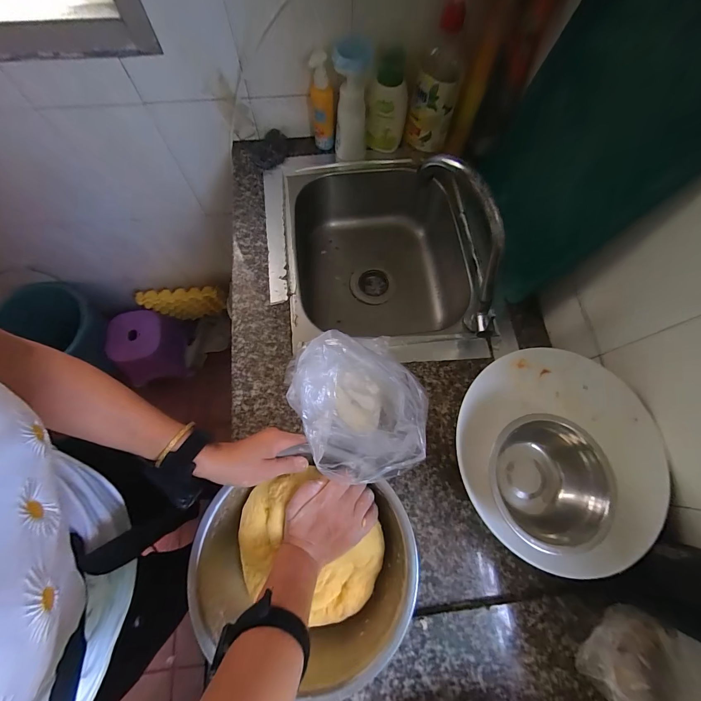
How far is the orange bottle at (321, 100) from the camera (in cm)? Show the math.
Edge pixels: (321, 49), (321, 150)
Actual span: about 19.3 cm
Span in the image = 150 - 49 = 101 px
Focal length: about 320 px
Distance = focal length * actual span / span in the image = 320 * 19.3 / 101 = 61.1 cm
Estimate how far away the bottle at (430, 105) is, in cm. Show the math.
Edge pixels: (445, 46), (416, 151)
Actual span: about 20.2 cm
Span in the image = sqrt((445 - 416)^2 + (151 - 46)^2) = 109 px
Distance = focal length * actual span / span in the image = 320 * 20.2 / 109 = 59.3 cm
